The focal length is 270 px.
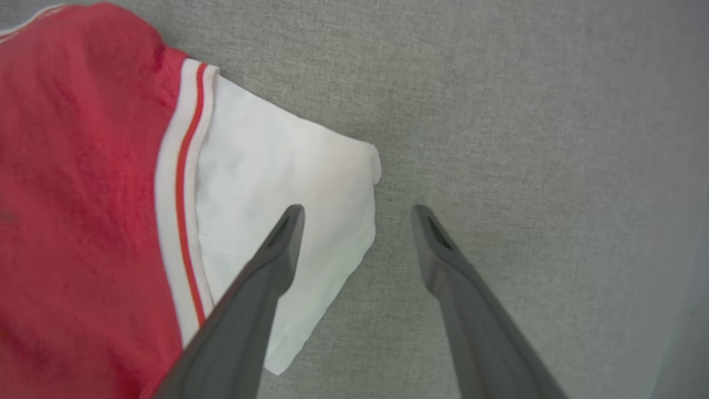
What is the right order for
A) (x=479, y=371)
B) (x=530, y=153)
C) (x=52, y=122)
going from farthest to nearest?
(x=530, y=153) → (x=52, y=122) → (x=479, y=371)

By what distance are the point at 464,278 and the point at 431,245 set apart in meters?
0.01

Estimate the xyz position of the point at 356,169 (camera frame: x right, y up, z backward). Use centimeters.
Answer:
(0.2, 1.5, -14.3)

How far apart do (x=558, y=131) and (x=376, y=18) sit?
0.13 m

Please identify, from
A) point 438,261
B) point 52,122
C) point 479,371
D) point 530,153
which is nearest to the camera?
point 479,371

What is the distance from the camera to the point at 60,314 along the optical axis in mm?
132

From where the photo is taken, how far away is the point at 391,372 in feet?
0.54

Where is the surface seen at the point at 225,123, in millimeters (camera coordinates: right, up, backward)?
(-65, 38, -136)

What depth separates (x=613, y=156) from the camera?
17.3cm

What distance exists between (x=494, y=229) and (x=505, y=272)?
1.14 inches

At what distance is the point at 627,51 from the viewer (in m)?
0.17

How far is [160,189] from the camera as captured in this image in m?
0.14

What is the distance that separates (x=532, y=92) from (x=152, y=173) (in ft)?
0.72

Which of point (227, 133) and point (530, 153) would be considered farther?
point (530, 153)

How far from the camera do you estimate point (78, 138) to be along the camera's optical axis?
0.419 ft

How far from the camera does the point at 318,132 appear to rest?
0.465 ft

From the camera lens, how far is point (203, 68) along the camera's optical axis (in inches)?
5.15

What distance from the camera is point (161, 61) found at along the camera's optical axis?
0.426ft

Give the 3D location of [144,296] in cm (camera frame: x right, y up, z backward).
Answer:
(-11.1, -5.3, -14.0)

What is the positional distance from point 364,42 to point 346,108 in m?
0.04

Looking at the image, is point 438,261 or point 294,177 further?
point 294,177

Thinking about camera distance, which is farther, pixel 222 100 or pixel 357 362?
pixel 357 362

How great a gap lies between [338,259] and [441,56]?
0.423 feet
